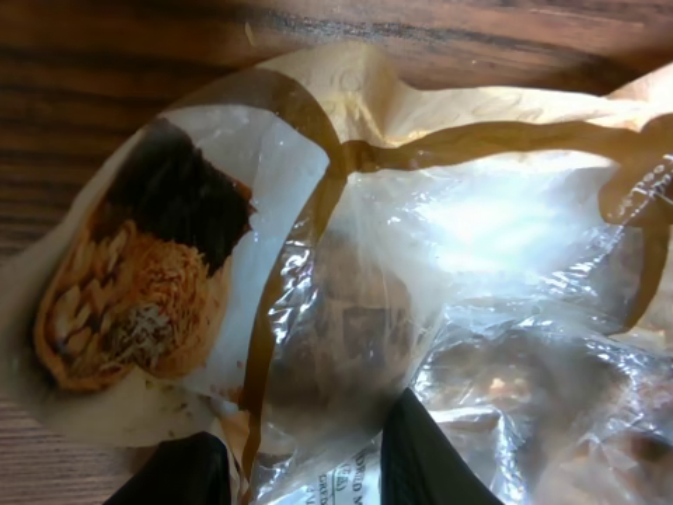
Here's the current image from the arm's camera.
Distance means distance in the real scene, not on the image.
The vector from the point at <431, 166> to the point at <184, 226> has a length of 44 mm.
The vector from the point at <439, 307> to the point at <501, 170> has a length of 28 mm.
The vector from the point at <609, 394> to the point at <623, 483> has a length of 30 mm.
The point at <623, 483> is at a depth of 123 mm.
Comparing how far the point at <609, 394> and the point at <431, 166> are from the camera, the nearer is the point at <431, 166>.
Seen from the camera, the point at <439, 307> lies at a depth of 92 mm.
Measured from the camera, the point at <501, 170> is 84 mm away.
